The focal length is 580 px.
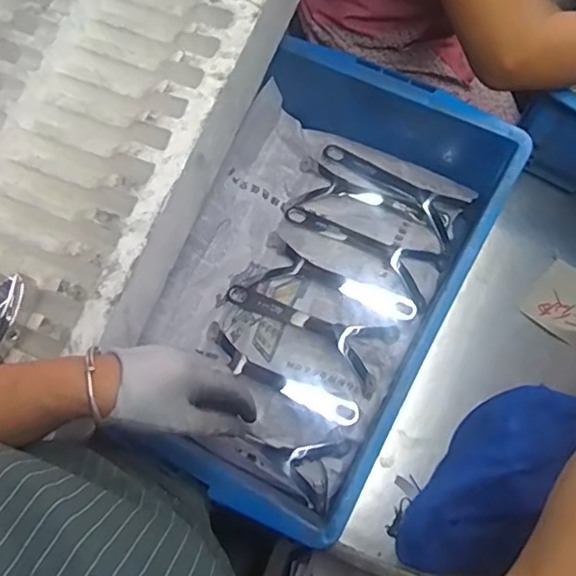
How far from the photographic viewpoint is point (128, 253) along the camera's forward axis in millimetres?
486

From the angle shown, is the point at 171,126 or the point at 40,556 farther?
the point at 171,126

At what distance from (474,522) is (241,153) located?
538mm

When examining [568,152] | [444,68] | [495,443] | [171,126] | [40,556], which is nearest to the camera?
[40,556]

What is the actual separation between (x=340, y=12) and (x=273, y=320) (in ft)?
1.45

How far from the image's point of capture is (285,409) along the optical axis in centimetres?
68.3

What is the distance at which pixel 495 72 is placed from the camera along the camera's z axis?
0.64 m

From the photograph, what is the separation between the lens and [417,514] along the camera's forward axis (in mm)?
677

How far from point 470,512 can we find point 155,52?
0.60 m

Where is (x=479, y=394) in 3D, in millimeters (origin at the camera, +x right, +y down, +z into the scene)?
(239, 133, 722)

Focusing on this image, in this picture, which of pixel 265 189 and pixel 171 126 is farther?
pixel 265 189

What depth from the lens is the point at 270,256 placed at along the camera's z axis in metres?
0.77

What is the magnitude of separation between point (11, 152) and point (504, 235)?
63.1cm

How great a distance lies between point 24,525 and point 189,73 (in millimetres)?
405

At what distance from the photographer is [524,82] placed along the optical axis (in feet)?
2.13

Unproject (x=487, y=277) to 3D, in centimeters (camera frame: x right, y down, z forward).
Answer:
(27.7, -1.5, 80.1)

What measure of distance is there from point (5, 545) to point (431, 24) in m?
0.82

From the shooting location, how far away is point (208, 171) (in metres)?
0.56

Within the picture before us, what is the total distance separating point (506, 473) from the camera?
65.7 centimetres

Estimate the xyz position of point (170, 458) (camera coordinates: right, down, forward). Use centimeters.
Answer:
(-11.4, 16.5, 56.0)

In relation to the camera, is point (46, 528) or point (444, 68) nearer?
point (46, 528)

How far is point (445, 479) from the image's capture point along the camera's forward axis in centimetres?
68.3

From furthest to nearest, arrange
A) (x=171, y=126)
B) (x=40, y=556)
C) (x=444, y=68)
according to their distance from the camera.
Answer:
(x=444, y=68), (x=171, y=126), (x=40, y=556)
